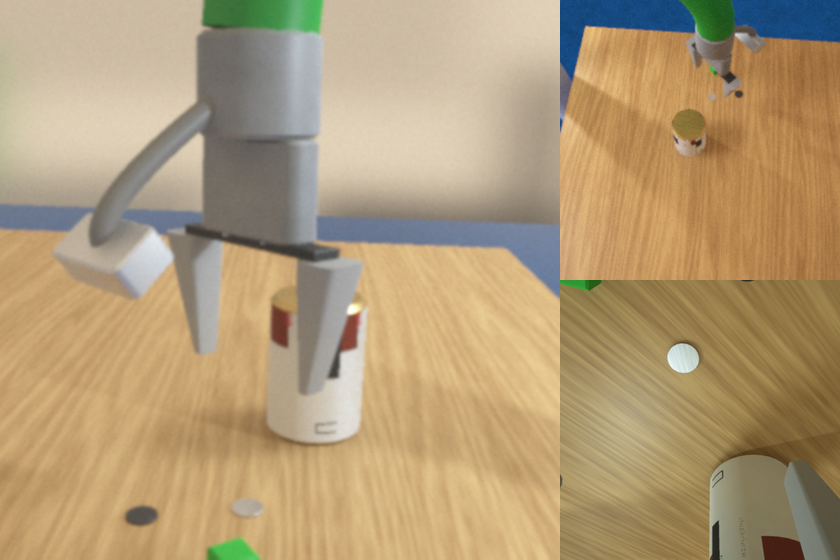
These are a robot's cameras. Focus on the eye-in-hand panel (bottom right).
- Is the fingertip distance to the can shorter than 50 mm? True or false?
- false
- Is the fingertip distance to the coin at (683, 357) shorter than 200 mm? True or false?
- true
